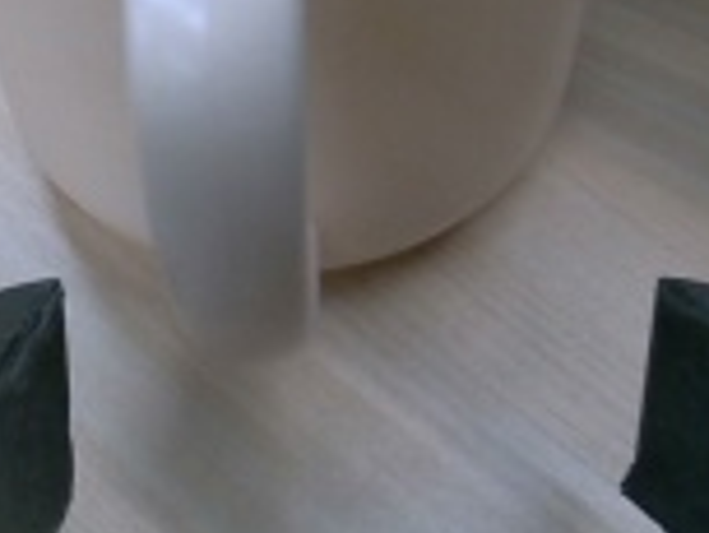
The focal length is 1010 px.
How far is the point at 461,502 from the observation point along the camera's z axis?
0.131 m

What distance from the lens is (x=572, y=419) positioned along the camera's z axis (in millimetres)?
137

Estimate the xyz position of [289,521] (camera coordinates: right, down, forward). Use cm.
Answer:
(-0.9, 3.3, 12.9)

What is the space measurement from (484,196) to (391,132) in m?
0.027

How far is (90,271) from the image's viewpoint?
0.484 feet

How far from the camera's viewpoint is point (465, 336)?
0.143 m

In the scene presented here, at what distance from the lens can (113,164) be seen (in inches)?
5.34

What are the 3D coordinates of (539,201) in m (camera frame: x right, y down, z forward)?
(0.027, -0.010, 0.155)

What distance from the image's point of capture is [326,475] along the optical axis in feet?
0.435

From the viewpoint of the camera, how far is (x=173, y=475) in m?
0.132

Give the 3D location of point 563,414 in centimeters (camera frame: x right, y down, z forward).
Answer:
(2.8, 2.0, 13.7)

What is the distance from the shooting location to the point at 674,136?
0.527 ft

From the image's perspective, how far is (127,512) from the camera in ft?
0.425
